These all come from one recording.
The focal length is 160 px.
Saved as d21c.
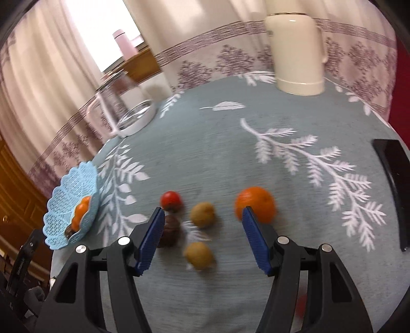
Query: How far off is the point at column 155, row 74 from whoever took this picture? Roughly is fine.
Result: 53 cm.
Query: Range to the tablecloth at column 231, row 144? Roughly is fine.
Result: 24 cm.
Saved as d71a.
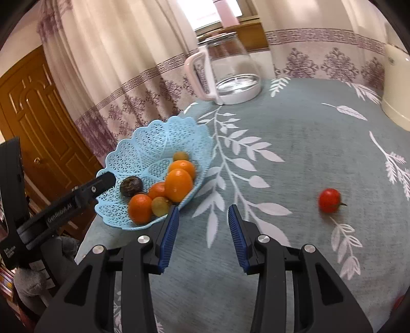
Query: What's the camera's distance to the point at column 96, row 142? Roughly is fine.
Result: 122 cm.
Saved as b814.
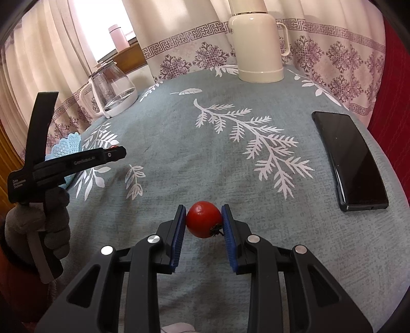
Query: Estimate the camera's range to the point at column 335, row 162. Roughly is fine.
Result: 13 cm.
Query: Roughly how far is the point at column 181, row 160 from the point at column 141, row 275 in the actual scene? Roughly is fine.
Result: 17 cm.
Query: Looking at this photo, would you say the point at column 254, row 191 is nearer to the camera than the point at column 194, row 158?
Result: Yes.
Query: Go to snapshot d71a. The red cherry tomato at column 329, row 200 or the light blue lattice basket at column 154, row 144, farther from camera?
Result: The light blue lattice basket.
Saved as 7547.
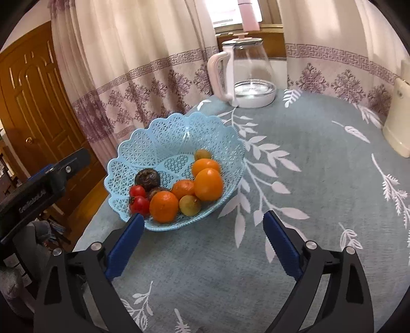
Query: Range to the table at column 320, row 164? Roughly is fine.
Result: 21 cm.
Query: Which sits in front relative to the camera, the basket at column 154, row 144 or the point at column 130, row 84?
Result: The basket at column 154, row 144.
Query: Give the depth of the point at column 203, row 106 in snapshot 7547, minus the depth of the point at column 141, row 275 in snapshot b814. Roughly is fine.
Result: 38 cm.
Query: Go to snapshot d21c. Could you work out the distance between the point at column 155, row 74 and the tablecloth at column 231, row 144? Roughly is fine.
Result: 51 cm.
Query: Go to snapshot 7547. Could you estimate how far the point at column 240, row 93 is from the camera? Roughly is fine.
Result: 38 cm.
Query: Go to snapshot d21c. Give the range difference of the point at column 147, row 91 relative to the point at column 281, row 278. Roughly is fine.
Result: 54 cm.
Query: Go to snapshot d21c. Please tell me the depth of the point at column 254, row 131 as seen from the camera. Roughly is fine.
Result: 23 cm.
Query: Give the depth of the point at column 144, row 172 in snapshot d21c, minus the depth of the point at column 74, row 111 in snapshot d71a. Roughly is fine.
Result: -72 cm.
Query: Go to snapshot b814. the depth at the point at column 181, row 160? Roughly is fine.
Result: 21 cm.
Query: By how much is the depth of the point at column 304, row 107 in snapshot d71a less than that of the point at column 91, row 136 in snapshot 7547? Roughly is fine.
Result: 93 cm.
